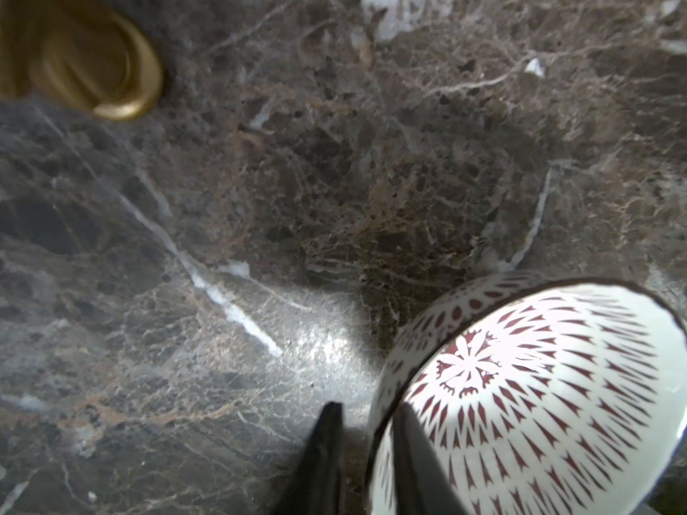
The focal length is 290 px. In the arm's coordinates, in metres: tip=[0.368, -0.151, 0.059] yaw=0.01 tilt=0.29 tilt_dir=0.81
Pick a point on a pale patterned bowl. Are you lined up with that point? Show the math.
Pale patterned bowl: at (543, 374)
Where the gripper would land: (367, 415)
Gap right in the image: about 0.080 m
Gap up in the image: about -0.008 m, ignoring height (the point only appears above the landing spot because of the viewpoint)
Image right, in the arm's axes = (cos(yaw), sin(yaw)) = (cos(0.01), sin(0.01)) = (1.000, 0.010)
Image up, in the arm's axes = (-sin(yaw), cos(yaw)) = (-0.010, 1.000)
Move = gap right * image right + gap up * image up = 0.080 * (1.000, 0.010) + (-0.008) * (-0.010, 1.000) = (0.080, -0.007) m
Goal = tip + move = (0.368, -0.151) + (0.080, -0.007) = (0.448, -0.158) m
Length of the move = sqrt(0.080^2 + (-0.007)^2) = 0.080 m
Lined up (within 0.02 m)? 0.080 >= 0.02, so no
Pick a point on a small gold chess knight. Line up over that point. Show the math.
Small gold chess knight: at (68, 49)
Where the gripper would land: (367, 415)
Gap right in the image: about -0.069 m
Gap up in the image: about 0.100 m
Image right, in the arm's axes = (cos(yaw), sin(yaw)) = (cos(0.01), sin(0.01)) = (1.000, 0.010)
Image up, in the arm's axes = (-sin(yaw), cos(yaw)) = (-0.010, 1.000)
Move = gap right * image right + gap up * image up = -0.069 * (1.000, 0.010) + 0.100 * (-0.010, 1.000) = (-0.070, 0.099) m
Goal = tip + move = (0.368, -0.151) + (-0.070, 0.099) = (0.298, -0.052) m
Length of the move = sqrt((-0.070)^2 + 0.099^2) = 0.121 m
Lined up before moving (within 0.02 m)? 0.121 >= 0.02, so no
